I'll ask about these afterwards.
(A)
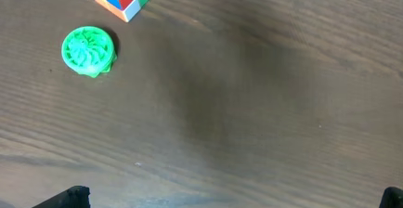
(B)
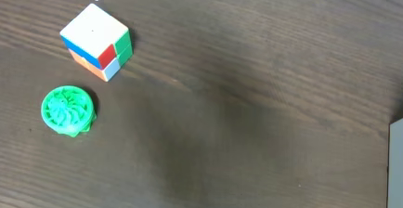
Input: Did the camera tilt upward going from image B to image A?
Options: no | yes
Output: no
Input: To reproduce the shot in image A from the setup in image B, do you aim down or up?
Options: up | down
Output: down
